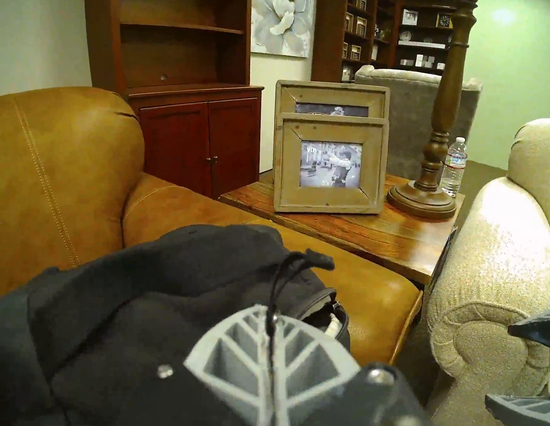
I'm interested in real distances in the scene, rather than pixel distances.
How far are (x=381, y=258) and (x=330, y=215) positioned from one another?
20.1 cm

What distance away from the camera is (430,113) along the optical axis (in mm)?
1635

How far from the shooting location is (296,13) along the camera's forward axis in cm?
252.4

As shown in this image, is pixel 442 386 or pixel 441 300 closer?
pixel 441 300

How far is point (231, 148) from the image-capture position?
1.869 meters

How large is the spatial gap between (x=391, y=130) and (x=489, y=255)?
4.667 ft

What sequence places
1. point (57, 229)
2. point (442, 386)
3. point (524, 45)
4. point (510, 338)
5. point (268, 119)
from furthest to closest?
point (524, 45) → point (268, 119) → point (442, 386) → point (57, 229) → point (510, 338)

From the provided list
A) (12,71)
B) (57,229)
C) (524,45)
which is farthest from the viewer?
(524,45)

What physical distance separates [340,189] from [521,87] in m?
3.977

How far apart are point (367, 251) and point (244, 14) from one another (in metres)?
1.775

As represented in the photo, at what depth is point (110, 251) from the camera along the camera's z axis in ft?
2.066

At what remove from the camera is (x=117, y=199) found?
2.211 ft

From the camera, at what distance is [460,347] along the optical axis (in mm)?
515

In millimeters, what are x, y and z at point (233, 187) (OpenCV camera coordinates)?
(-276, -172, 1989)

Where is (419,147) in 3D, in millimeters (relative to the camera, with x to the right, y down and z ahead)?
(860, -394, 1742)

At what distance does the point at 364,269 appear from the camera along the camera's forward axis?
1.593 ft

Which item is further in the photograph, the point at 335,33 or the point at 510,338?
the point at 335,33

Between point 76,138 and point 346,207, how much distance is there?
65.6cm

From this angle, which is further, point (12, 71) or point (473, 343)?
point (12, 71)

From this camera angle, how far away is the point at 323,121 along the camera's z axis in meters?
0.765

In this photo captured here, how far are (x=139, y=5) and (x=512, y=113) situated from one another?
4121mm

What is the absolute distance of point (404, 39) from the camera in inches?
146.73

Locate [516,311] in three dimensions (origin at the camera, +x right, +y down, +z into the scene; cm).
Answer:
(39.9, 15.7, 43.1)
